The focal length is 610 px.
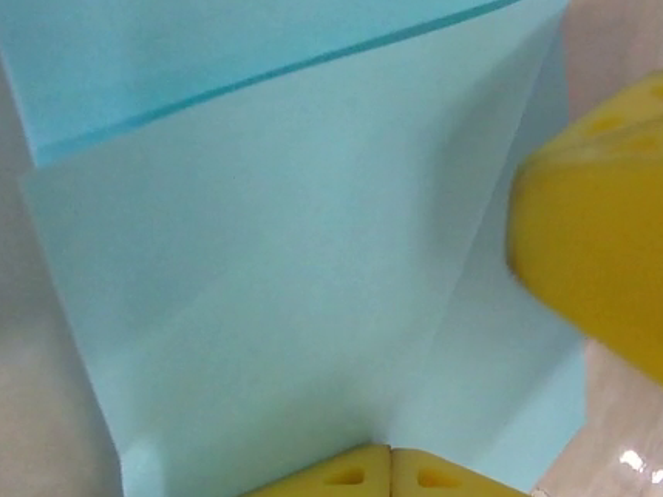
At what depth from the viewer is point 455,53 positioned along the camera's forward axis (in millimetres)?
91

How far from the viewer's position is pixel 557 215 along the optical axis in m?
0.07

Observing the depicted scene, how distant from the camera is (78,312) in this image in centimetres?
6.2

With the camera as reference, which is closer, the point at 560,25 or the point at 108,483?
the point at 108,483

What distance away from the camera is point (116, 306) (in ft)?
0.21

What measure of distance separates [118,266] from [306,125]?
0.03 meters

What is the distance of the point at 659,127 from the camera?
6.3 centimetres

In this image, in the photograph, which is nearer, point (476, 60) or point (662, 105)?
point (662, 105)

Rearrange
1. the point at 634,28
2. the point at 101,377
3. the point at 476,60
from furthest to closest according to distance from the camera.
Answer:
the point at 634,28 → the point at 476,60 → the point at 101,377

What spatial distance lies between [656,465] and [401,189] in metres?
0.15

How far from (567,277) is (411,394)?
39 millimetres

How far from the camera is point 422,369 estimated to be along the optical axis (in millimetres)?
98

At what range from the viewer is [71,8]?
0.190ft

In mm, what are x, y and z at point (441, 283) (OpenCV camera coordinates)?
(18, 6, 97)

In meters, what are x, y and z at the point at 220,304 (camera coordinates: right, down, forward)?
(-0.013, 0.006, 0.071)

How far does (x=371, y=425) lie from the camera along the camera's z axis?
90 mm

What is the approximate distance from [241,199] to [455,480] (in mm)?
45

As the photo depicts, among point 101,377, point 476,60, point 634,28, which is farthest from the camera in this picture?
point 634,28

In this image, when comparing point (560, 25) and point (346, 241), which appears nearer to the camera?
point (346, 241)

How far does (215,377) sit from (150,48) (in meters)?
0.04

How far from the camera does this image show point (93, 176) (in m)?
0.06

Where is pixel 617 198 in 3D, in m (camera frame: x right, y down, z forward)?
(0.029, -0.005, 0.059)
